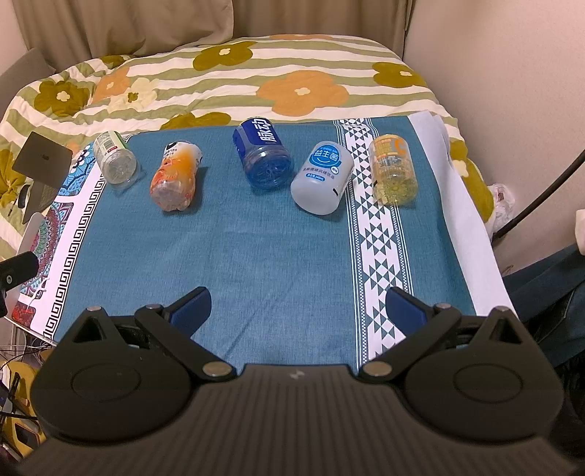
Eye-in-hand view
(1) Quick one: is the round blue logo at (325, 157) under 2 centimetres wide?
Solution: no
